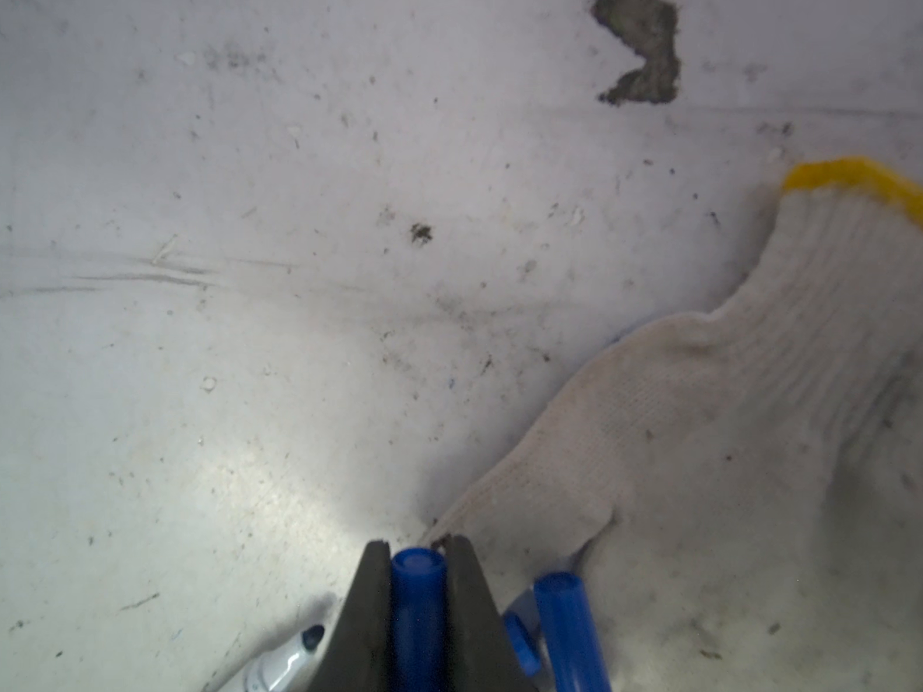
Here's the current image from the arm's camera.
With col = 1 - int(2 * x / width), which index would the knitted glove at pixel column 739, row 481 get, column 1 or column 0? column 0
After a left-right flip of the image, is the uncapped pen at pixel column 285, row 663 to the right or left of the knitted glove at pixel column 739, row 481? right
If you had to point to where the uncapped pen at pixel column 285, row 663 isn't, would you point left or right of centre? right
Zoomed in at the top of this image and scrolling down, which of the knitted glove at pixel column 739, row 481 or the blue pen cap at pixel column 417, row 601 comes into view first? the knitted glove
